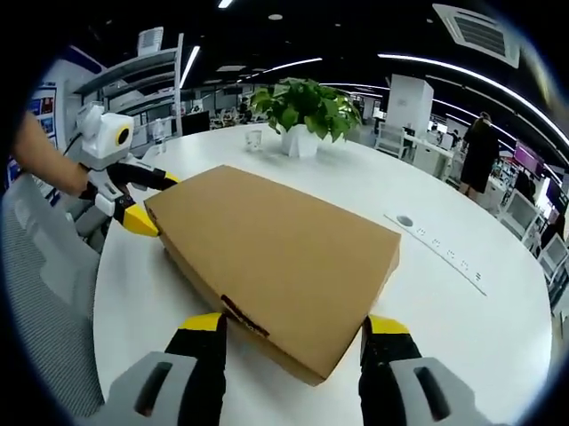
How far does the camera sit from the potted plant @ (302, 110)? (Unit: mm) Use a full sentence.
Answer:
Relative to the camera, the potted plant @ (302, 110) sits at a depth of 509 mm.
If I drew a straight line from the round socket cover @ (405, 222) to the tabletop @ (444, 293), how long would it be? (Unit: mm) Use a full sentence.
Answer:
Taking depth into account, the round socket cover @ (405, 222) and the tabletop @ (444, 293) are 188 mm apart.
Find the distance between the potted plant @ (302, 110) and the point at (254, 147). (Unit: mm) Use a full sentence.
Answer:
The actual distance between the potted plant @ (302, 110) and the point at (254, 147) is close to 272 mm.
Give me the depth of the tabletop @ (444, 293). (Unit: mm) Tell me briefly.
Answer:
The scene depth at the tabletop @ (444, 293) is 209 mm.
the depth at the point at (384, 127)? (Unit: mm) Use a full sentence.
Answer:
The distance between the camera and the point at (384, 127) comes out to 2560 mm.
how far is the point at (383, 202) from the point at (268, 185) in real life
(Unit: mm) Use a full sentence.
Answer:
Measured in 3D, the distance from the point at (268, 185) to the point at (383, 202) is 322 mm.
